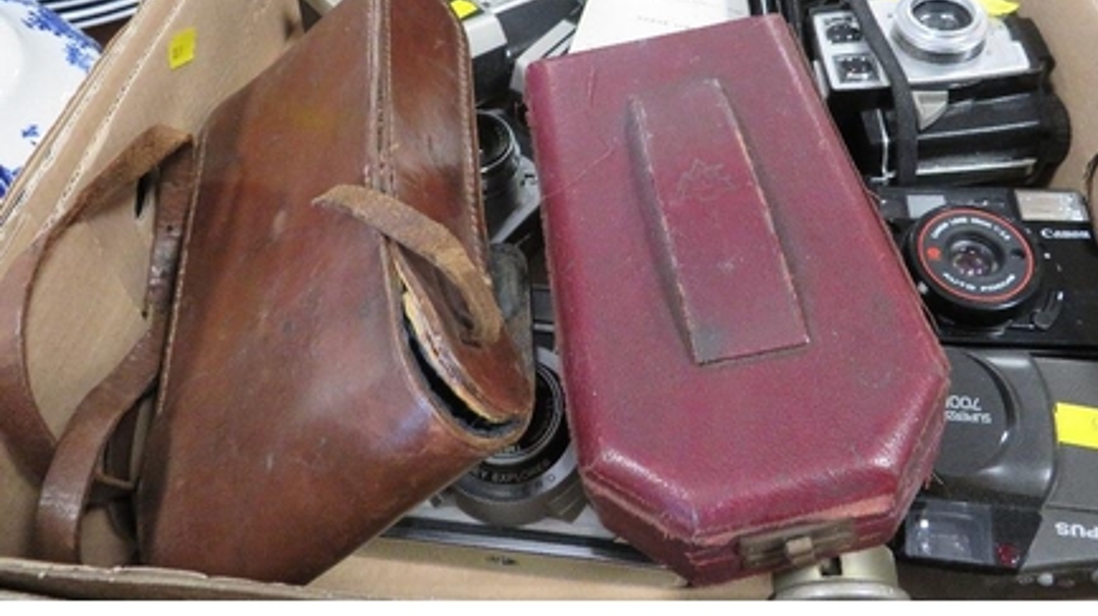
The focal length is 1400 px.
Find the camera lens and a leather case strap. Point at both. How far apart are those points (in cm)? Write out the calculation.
Camera lens: at (528, 465), depth ≈ 48.8 cm
Leather case strap: at (117, 396), depth ≈ 46.9 cm
Difference across the image ≈ 13.8 cm
Depth difference = 48.8 − 46.9 = 1.9 cm
Distance = √(difference across the image² + depth difference²) = √(13.8² + 1.9²) = 13.9 cm
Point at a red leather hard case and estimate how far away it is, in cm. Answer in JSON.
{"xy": [729, 305], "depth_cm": 44.6}
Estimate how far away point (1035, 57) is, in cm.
59.1
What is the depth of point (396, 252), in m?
0.422
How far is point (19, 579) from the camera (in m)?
0.392
